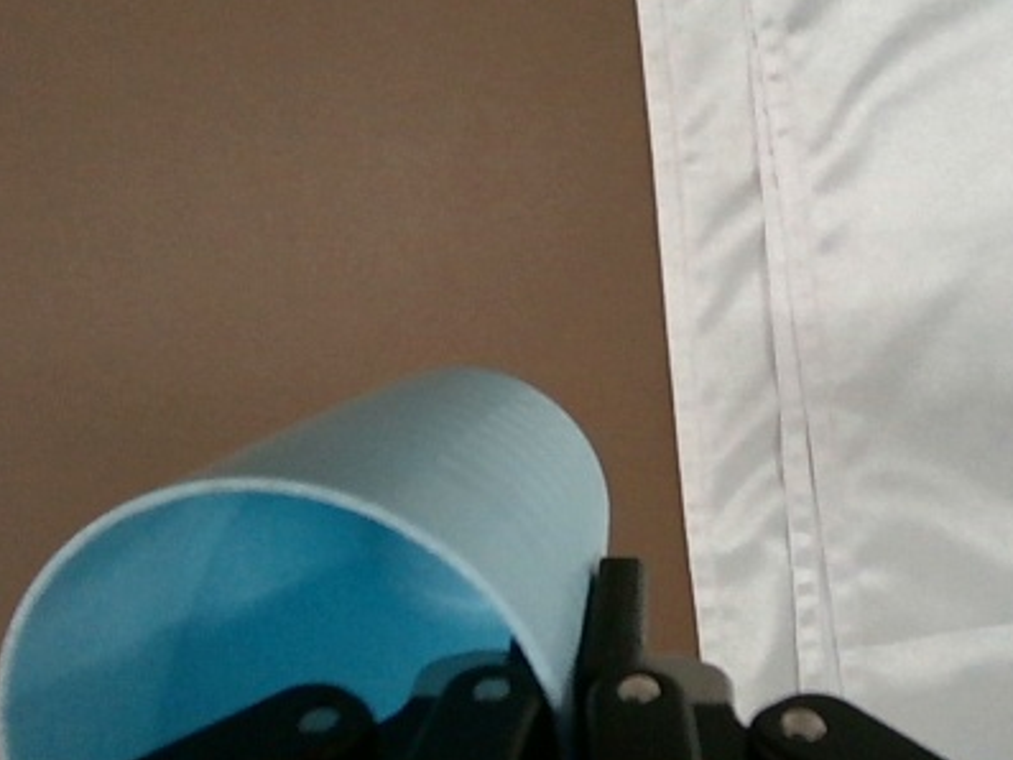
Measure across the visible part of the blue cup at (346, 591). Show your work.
Actual size ≈ 7.6 cm
Opposite edges: (29, 591), (588, 591)
Size in the image = 588 − 29 = 559 px
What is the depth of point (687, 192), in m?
0.410
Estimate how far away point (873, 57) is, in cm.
39.9
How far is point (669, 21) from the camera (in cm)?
40.6
